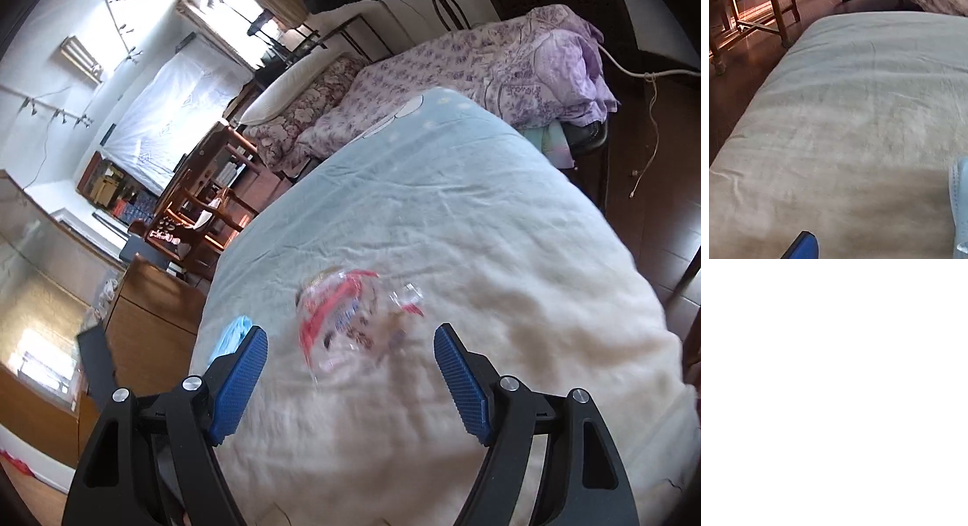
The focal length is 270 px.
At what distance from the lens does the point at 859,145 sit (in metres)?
0.168

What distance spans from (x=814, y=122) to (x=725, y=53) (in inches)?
61.28

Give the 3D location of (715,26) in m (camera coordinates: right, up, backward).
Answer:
(-0.891, 0.694, -1.602)

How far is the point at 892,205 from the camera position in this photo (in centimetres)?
13.5

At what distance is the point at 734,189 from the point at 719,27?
6.068 ft

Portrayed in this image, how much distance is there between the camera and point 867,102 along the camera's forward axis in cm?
19.1

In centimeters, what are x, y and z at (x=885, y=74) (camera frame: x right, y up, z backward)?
(3.6, 4.4, -20.9)

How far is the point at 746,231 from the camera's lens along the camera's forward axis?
14.4 cm

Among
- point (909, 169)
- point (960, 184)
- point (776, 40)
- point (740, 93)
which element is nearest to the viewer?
point (960, 184)

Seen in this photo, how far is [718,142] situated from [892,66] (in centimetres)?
95.0

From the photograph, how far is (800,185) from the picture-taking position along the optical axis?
0.157 m

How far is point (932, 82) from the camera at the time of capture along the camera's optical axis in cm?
19.3

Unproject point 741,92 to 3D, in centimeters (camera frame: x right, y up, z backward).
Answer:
(-45.6, 17.4, -117.3)

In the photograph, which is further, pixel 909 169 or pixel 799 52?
pixel 799 52

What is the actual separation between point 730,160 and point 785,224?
0.074 meters

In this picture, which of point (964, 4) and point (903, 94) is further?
point (964, 4)

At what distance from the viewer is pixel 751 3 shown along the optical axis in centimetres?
204.7

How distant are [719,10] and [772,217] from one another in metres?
1.718

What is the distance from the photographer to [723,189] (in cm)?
17.0

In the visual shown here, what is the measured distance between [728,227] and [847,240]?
7.8 cm

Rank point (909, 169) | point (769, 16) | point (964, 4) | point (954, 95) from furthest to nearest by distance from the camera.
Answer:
point (769, 16)
point (964, 4)
point (954, 95)
point (909, 169)

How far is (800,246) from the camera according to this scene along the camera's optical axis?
0.100 metres

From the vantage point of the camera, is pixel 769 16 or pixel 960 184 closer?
pixel 960 184
